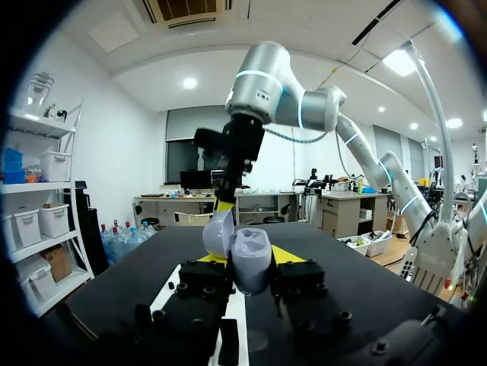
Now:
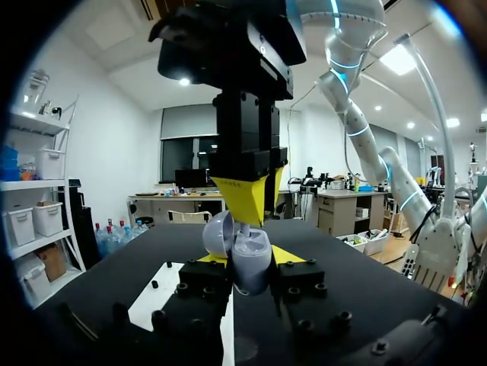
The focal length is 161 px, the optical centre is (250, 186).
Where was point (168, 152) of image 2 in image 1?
[173, 154]
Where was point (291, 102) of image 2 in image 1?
hidden
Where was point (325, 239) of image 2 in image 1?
[326, 240]
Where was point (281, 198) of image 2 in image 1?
[285, 200]
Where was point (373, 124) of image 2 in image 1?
[377, 125]
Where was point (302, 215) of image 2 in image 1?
[306, 216]
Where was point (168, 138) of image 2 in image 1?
[173, 139]
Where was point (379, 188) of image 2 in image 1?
[382, 190]
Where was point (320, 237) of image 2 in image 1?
[322, 238]
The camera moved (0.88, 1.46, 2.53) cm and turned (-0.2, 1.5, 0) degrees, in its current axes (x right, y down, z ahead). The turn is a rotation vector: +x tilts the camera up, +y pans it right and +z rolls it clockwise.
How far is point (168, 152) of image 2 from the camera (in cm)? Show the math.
Same point in image 1: (173, 154)
Lens distortion: too large to triangulate
Depth: about 289.6 cm
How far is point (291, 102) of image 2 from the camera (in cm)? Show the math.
Same point in image 1: hidden, so can't triangulate
Depth: about 277.4 cm
